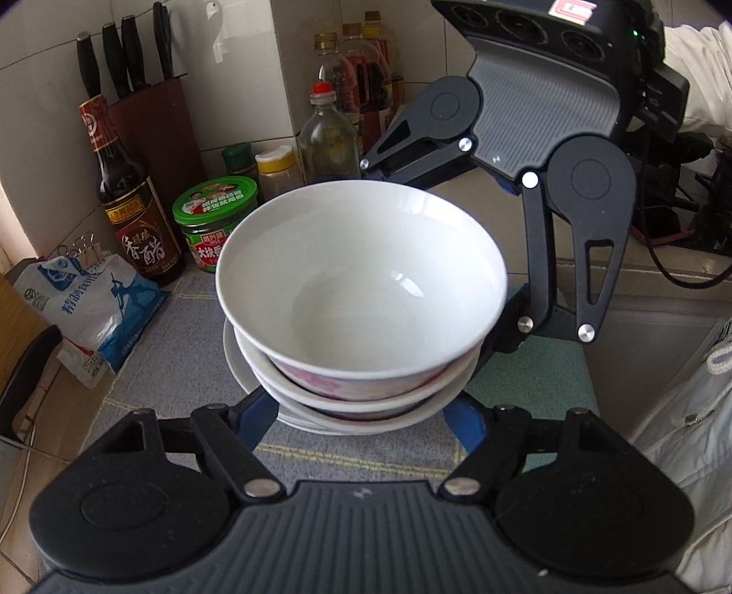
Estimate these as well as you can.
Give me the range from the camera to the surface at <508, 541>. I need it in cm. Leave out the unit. 4.3
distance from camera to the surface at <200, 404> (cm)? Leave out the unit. 24.5
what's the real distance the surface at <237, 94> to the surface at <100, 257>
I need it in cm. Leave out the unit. 26.0
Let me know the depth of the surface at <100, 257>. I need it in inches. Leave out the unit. 11.6
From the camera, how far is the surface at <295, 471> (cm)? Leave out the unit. 20.4
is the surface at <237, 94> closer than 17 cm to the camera No
